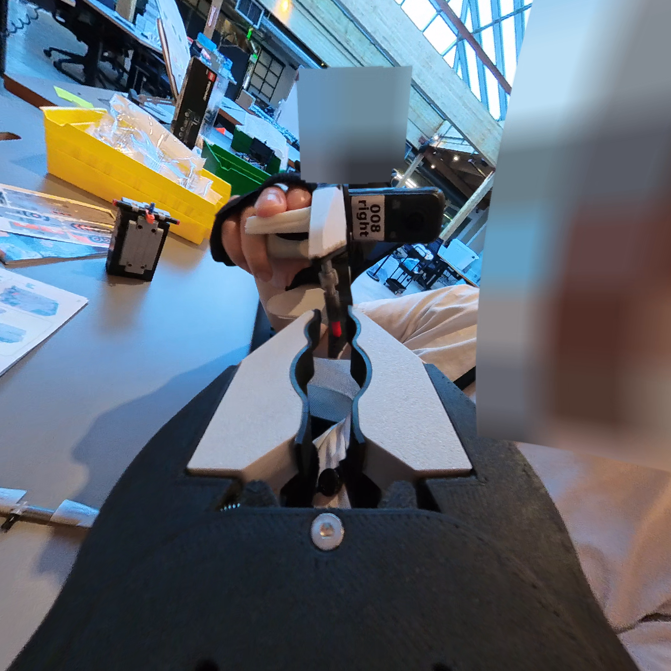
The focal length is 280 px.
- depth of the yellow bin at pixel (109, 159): 498 millimetres
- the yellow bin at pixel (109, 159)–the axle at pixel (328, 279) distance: 611 millimetres
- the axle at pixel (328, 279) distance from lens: 132 millimetres
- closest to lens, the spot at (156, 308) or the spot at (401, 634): the spot at (401, 634)
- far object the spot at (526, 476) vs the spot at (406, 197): the spot at (406, 197)
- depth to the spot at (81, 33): 3081 millimetres
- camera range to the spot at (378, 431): 72 millimetres
